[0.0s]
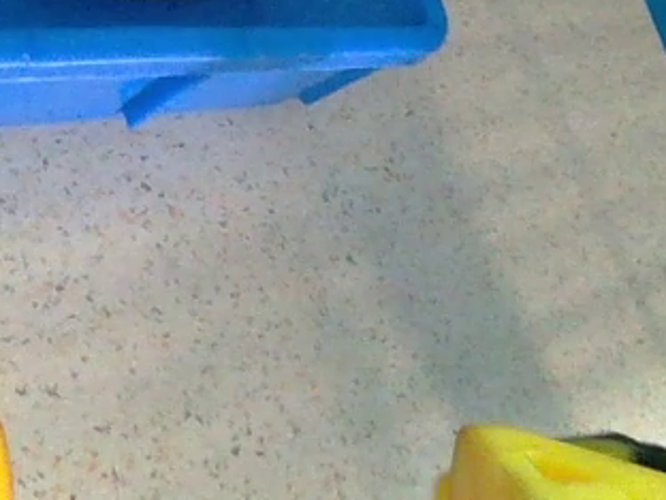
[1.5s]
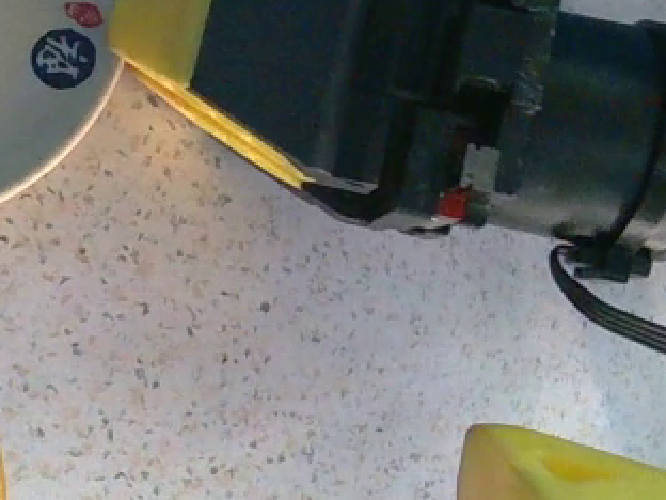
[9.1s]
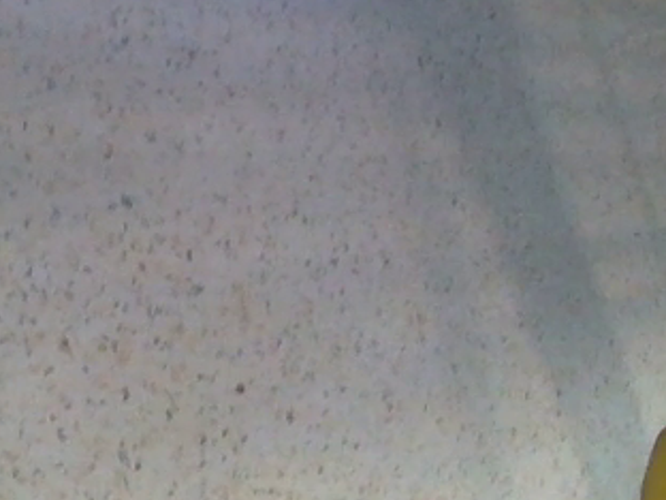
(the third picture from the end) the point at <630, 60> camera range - 63.3 centimeters
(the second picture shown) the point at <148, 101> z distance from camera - 23.8 centimeters
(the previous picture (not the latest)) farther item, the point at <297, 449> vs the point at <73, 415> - the point at <297, 449>
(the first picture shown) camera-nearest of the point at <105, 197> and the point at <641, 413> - the point at <105, 197>
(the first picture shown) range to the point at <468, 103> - 49.6 centimeters
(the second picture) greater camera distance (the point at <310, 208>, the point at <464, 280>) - the point at <464, 280>
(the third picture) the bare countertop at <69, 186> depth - 25.0 centimeters
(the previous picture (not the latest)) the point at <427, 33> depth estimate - 18.5 centimeters
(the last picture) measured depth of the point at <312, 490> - 30.0 centimeters
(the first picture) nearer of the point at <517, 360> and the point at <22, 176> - the point at <22, 176>
